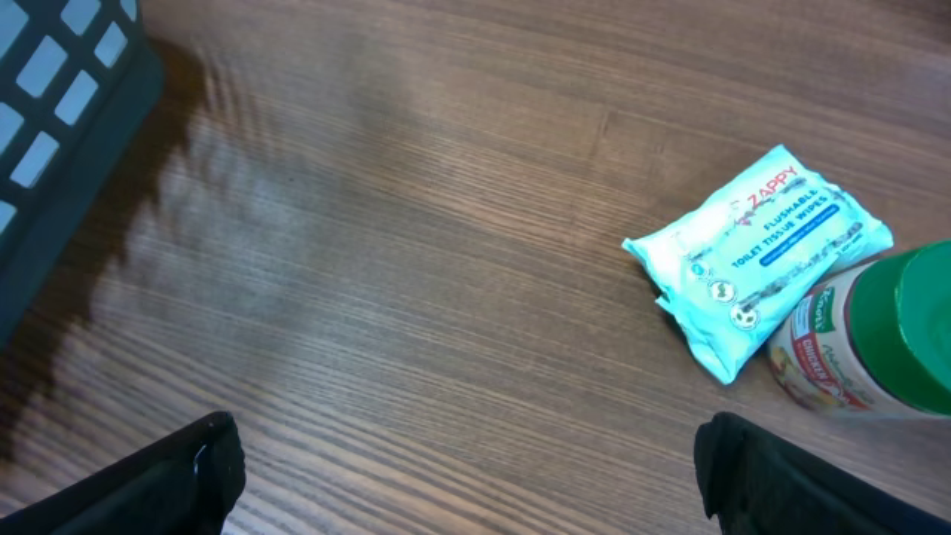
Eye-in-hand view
end effector tip to the wipes pack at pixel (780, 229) distance (cm) ... 22
sideways offset of the bottle from fingertips (cm; count right as positive) ... 15
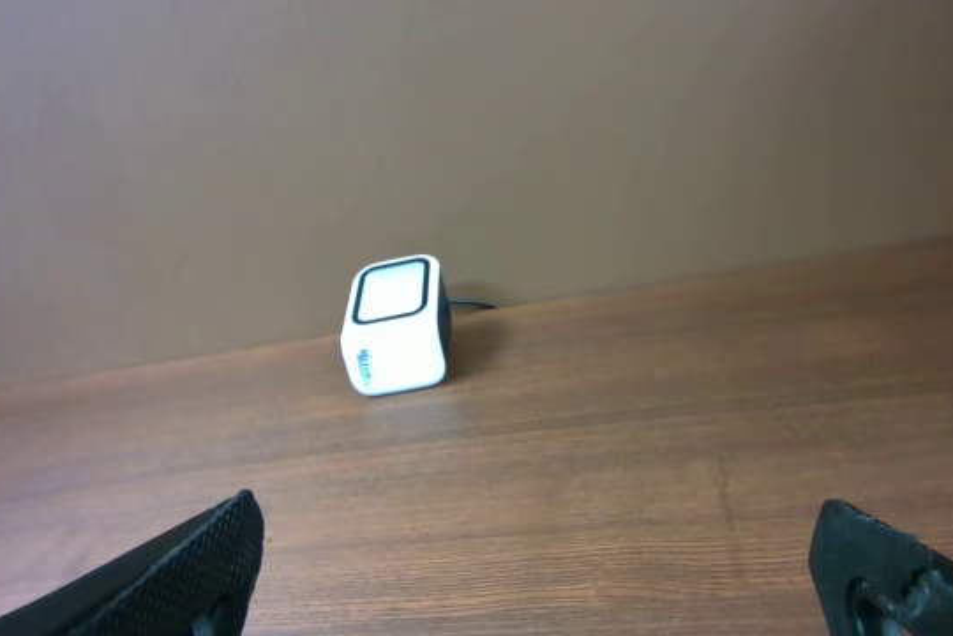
end effector tip to the white box-shaped scanner distance (cm) ... 44
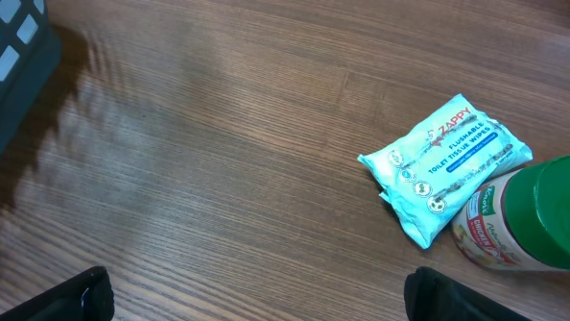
end effector tip to the bottle distance (cm) ... 18
